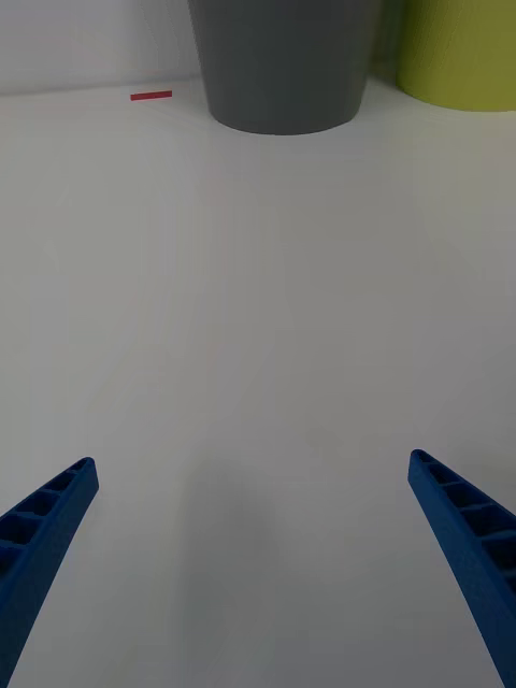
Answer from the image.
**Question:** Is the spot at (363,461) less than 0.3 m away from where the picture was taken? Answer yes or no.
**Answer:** yes

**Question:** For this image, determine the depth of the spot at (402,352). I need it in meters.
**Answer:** 0.211 m

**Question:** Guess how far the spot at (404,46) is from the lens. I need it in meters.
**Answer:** 0.427 m

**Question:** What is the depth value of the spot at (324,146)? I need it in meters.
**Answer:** 0.367 m

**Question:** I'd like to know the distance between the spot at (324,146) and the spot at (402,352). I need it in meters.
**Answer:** 0.236 m

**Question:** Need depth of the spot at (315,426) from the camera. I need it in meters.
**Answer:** 0.184 m

